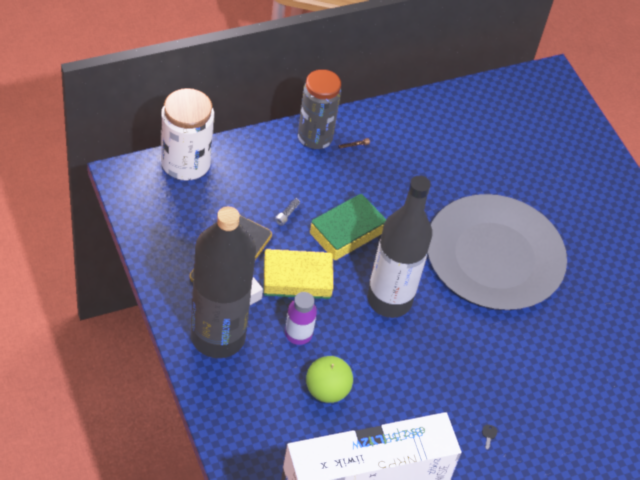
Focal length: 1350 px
dist the bottle at pixel x=401, y=254 to the bolt at pixel x=286, y=213:
0.29 m
foreground pick, point x=410, y=100 vs the bottle at pixel x=401, y=254:
The bottle at pixel x=401, y=254
depth of the sponge at pixel x=298, y=273:
2.18 m
additional distance point x=37, y=283 beyond point x=396, y=416:
0.81 m
true distance the plate at pixel x=497, y=251 to point x=297, y=252:
0.35 m
point x=444, y=370 distance from viewpoint:
2.13 m
the sponge at pixel x=298, y=273 distance from point x=37, y=283:
0.91 m
